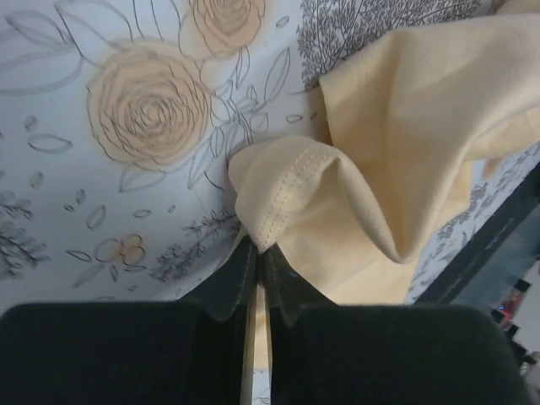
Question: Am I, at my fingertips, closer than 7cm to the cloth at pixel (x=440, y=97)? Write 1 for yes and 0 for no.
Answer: 0

